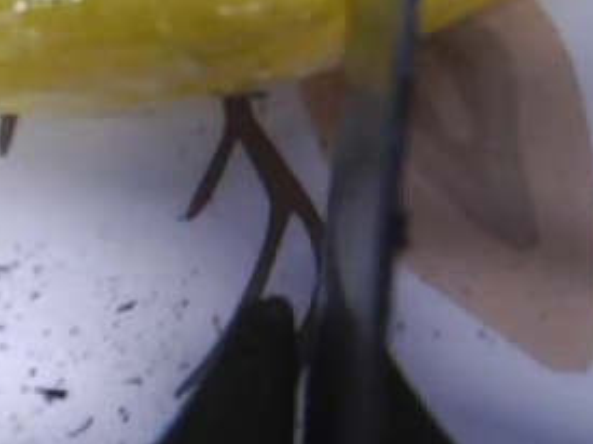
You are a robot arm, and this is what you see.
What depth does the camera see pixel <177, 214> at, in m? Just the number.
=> 0.129
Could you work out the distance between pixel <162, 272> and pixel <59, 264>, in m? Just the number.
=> 0.012
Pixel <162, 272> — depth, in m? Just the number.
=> 0.129
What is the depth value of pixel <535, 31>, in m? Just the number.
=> 0.135
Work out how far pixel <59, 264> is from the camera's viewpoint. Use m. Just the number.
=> 0.128
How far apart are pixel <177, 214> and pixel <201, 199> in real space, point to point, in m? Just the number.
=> 0.003
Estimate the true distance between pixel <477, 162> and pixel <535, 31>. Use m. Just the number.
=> 0.019
